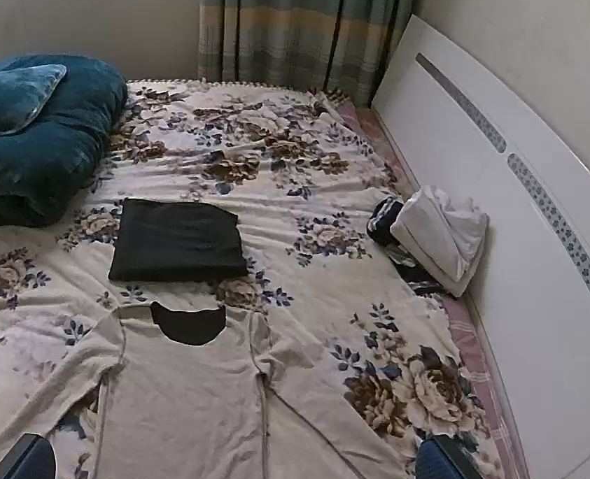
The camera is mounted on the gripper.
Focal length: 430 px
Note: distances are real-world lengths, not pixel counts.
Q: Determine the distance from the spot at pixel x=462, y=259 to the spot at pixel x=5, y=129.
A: Measured in 3D, the distance from the spot at pixel x=462, y=259 to the spot at pixel x=5, y=129 is 0.128 m.
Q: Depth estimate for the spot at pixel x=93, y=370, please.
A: The spot at pixel x=93, y=370 appears at a camera distance of 0.075 m.
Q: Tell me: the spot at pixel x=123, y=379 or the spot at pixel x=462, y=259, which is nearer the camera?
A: Comparing how far the spot at pixel x=123, y=379 and the spot at pixel x=462, y=259 are from the camera, the nearer is the spot at pixel x=123, y=379.
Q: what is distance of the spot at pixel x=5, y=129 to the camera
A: Along the camera's viewing axis, the spot at pixel x=5, y=129 is 0.101 m out.
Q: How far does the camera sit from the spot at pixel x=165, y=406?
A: In this image, the depth of the spot at pixel x=165, y=406 is roughly 0.073 m.
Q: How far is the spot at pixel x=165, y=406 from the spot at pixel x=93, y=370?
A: The direct distance between the spot at pixel x=165, y=406 and the spot at pixel x=93, y=370 works out to 0.016 m.
